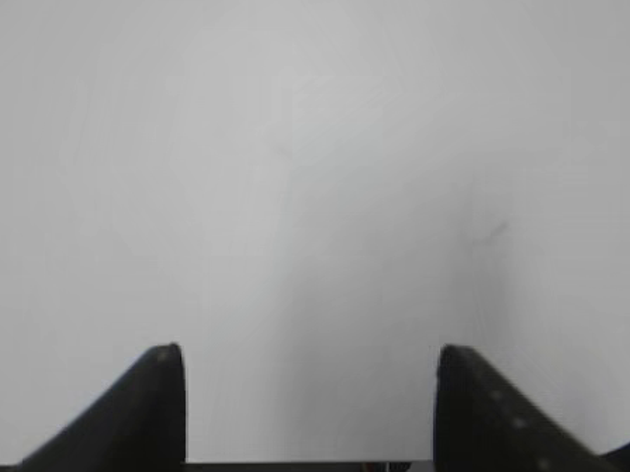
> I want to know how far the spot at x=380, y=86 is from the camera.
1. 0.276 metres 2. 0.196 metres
1
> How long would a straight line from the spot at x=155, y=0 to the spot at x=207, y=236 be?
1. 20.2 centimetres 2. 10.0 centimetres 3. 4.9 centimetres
2
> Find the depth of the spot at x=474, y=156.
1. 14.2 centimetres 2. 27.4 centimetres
2
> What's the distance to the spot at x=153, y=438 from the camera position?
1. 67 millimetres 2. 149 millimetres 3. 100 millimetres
3
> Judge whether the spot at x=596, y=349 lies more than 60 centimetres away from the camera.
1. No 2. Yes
1
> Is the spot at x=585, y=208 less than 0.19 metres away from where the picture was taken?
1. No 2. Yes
1
